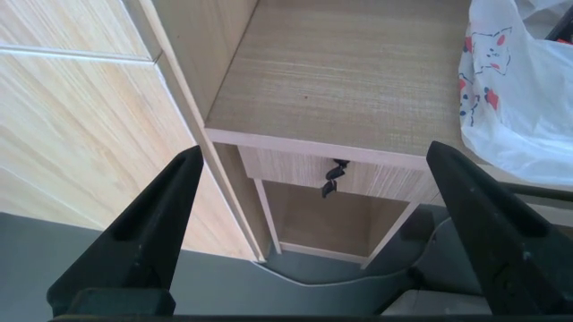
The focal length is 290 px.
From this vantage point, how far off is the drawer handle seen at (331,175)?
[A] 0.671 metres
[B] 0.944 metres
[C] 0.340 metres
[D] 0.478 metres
C
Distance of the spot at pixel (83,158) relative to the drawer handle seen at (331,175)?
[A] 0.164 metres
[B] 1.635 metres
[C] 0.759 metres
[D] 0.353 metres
D
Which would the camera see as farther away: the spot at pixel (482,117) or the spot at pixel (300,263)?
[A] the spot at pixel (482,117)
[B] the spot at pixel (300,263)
B
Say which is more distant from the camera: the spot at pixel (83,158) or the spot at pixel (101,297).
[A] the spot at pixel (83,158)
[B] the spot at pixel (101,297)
A
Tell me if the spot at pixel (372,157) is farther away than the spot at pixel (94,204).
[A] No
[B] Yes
A
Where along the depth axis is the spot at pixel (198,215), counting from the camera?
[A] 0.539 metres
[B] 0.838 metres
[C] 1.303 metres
A
